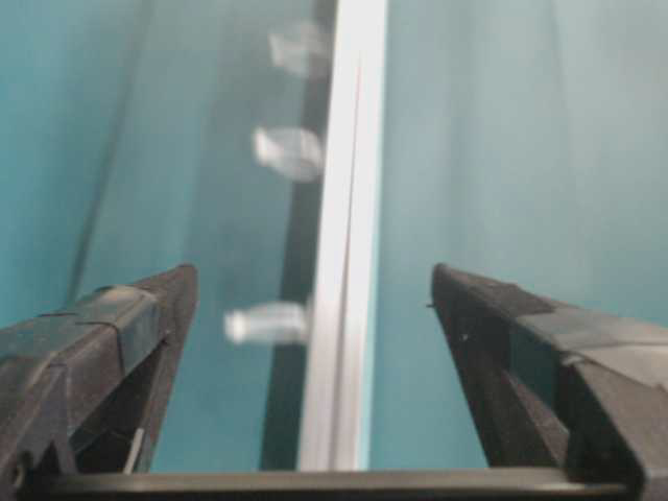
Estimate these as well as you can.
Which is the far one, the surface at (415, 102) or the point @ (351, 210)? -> The surface at (415, 102).
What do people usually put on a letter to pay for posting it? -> A postage stamp
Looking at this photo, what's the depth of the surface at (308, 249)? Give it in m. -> 0.447 m.
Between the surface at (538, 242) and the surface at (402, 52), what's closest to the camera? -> The surface at (538, 242).
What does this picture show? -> Two dark gripper fingers are spread apart in front of a blurry teal surface, with a long pale strip running between them and a few whitish, shiny shapes to its left.
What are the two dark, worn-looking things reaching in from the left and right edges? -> Gripper fingers
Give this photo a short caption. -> Open gripper over a teal surface
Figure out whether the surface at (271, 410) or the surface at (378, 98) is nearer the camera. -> The surface at (271, 410).
